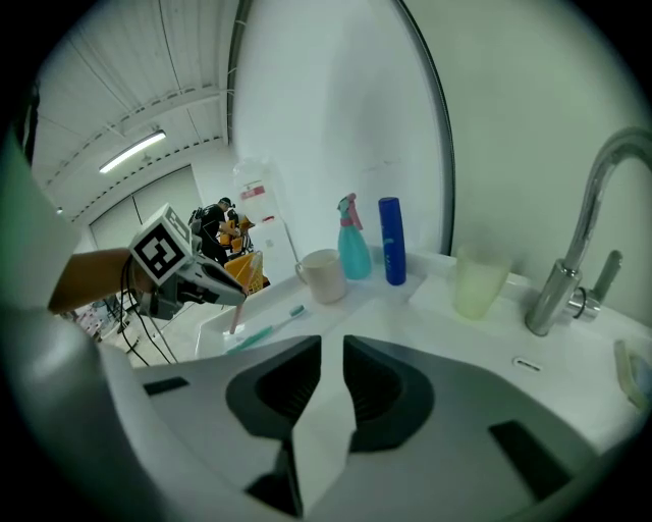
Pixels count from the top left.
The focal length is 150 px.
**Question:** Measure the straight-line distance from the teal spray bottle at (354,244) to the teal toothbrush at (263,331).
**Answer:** 0.267 m

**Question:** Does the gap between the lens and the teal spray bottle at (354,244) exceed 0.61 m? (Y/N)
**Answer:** N

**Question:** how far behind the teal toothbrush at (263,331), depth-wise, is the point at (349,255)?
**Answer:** 0.083 m

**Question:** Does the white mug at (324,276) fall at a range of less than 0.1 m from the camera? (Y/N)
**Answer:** N

